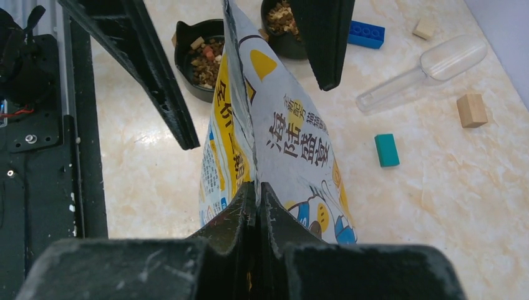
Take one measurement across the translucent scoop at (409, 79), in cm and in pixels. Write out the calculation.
Actual size ≈ 22.1 cm
Endpoints: (358, 105), (484, 42)
Size in pixels = sqrt((484 - 358)^2 + (105 - 42)^2) = 141 px
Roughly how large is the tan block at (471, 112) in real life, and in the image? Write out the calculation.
Actual size ≈ 5.6 cm
Endpoints: (468, 93), (475, 127)
Size in pixels = sqrt((475 - 468)^2 + (127 - 93)^2) = 35 px
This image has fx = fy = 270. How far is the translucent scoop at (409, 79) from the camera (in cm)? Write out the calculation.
Depth = focal length * actual size / size in pixels = 270 * 22.1 / 141 = 42.3 cm
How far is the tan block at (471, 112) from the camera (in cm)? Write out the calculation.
Depth = focal length * actual size / size in pixels = 270 * 5.6 / 35 = 43.2 cm
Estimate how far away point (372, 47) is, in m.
0.478
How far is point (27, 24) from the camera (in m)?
0.428
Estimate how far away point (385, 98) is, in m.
0.452
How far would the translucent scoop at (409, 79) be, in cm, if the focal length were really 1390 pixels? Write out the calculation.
Depth = focal length * actual size / size in pixels = 1390 * 22.1 / 141 = 217.9 cm
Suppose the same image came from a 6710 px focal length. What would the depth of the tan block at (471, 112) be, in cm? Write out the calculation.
Depth = focal length * actual size / size in pixels = 6710 * 5.6 / 35 = 1073.6 cm
